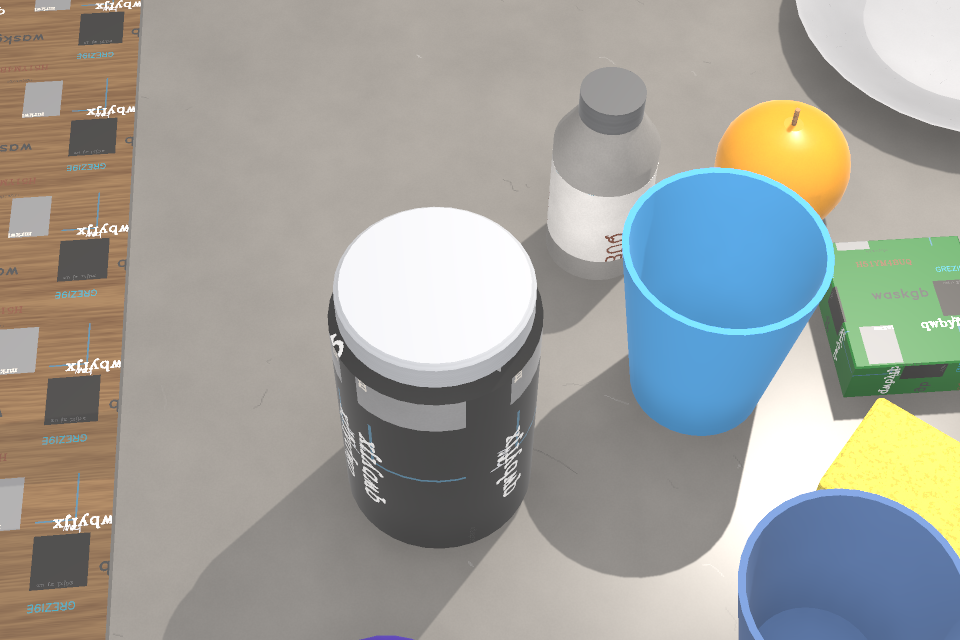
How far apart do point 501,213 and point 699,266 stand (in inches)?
4.80

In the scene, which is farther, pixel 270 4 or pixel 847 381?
pixel 270 4

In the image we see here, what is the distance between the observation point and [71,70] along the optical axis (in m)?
1.631

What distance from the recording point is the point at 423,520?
602 millimetres

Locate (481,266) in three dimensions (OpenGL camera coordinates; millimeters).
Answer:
(1, 20, -538)

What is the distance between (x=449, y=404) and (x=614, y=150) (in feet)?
0.584

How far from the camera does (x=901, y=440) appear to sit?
2.031 ft

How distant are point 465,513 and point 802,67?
35.6 centimetres

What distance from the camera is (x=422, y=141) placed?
76.8cm

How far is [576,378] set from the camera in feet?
2.237

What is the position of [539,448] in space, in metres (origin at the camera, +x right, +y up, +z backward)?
(0.028, -0.059, -0.660)

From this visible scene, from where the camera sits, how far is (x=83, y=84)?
1618 mm

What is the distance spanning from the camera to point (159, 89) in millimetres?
788

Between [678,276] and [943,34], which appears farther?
[943,34]

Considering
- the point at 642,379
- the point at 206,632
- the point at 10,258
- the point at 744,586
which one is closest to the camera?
the point at 744,586

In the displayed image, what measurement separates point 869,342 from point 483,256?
0.726 ft

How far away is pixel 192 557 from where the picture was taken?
2.054 ft

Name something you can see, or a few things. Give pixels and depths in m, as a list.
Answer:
- cup (721, 278): 0.668 m
- bottle (599, 173): 0.653 m
